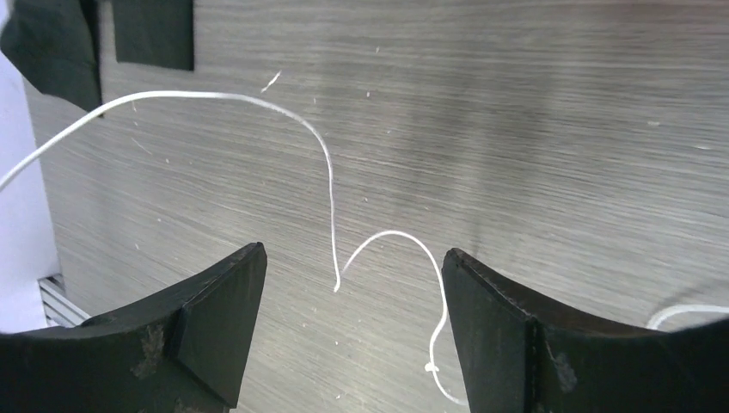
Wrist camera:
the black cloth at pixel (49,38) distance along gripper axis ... 0.304 m
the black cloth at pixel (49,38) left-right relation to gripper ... left
